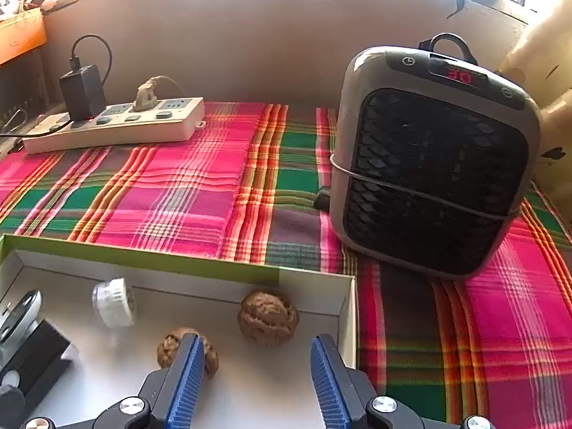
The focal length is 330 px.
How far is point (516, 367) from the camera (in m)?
0.14
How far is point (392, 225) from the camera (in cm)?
17.4
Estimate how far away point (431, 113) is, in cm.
12.6
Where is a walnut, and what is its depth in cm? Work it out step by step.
Position in the image: (270, 317)
Edges: (239, 311), (296, 327)
Size in pixels = sqrt((296 - 239)**2 + (327 - 311)**2) = 59 px
Real size ~ 2.8 cm
Depth = focal length * real size / size in pixels = 330 * 2.8 / 59 = 15.7 cm
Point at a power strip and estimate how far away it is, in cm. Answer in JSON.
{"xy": [175, 119], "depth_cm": 31.3}
